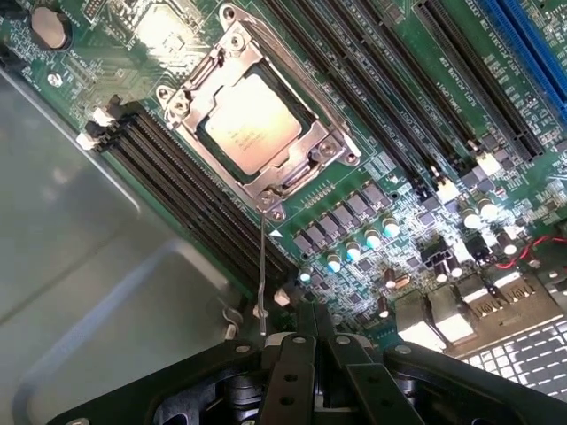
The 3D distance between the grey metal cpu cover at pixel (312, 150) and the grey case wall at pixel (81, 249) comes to 0.130 m.
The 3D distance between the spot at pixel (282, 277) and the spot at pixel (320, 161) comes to 0.078 m.
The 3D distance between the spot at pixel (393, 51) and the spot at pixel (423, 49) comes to 0.013 m.
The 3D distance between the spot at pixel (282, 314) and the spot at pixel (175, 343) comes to 0.078 m.
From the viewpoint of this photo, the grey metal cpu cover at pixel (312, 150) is 0.186 m away.
